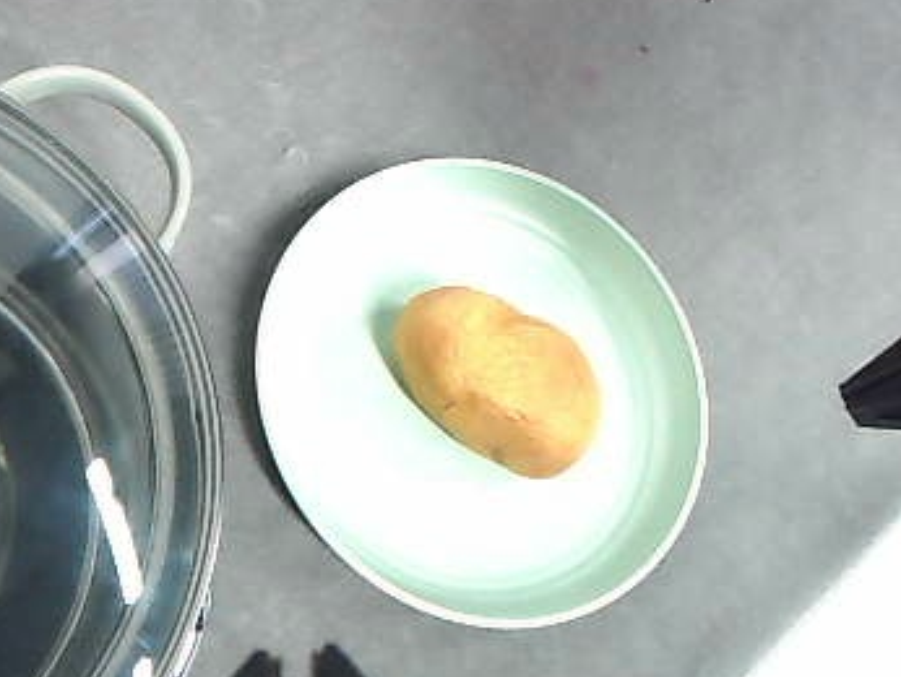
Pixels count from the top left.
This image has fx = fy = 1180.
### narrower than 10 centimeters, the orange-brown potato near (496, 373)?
Yes

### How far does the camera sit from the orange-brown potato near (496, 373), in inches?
I'd estimate 18.6 inches.

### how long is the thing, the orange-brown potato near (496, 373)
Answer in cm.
Approximately 9.3 centimeters.

